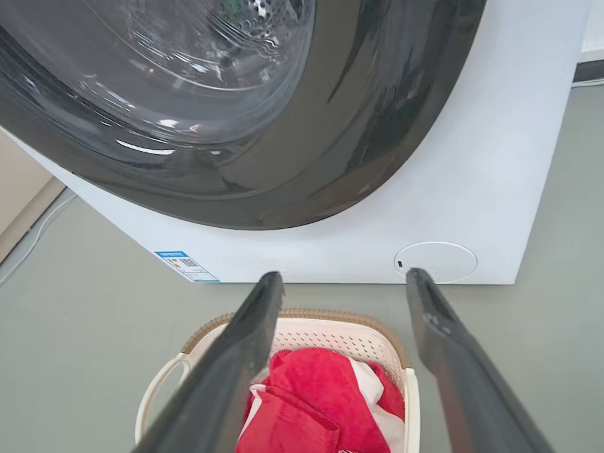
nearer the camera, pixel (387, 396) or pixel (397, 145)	pixel (397, 145)
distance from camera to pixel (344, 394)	32 cm
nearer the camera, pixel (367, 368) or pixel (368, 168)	pixel (368, 168)
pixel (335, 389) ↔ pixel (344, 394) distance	1 cm
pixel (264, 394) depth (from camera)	35 cm
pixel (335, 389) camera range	33 cm
